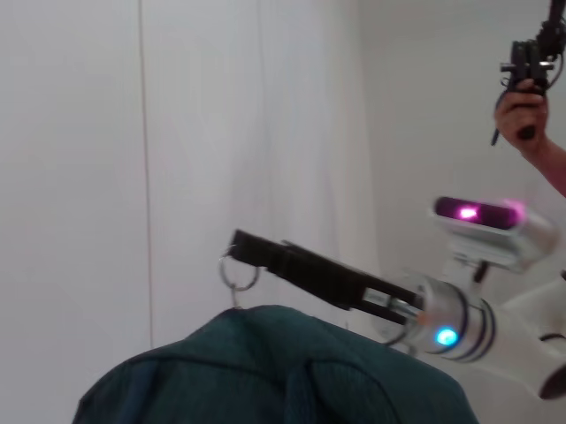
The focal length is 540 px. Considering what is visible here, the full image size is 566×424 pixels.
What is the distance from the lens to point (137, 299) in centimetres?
66.0

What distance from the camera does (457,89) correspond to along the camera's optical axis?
1568 millimetres

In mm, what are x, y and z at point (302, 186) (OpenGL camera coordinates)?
(53, 60, -1152)

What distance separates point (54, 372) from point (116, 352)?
8.6 cm

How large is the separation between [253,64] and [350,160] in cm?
53.9

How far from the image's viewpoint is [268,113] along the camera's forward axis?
1050 millimetres

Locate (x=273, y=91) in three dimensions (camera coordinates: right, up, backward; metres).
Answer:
(-0.007, 0.248, -1.083)

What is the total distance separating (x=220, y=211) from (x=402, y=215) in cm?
86.9

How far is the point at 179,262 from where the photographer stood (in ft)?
2.435

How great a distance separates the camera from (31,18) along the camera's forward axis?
570 millimetres

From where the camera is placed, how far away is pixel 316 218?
1.201 m

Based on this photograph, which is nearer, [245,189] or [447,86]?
[245,189]

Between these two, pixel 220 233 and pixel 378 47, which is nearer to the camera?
pixel 220 233

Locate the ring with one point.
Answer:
(237,275)

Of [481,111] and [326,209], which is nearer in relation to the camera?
[326,209]

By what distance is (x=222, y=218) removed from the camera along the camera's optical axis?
854mm

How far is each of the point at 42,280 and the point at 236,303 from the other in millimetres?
356

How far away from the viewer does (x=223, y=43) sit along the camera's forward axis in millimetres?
925
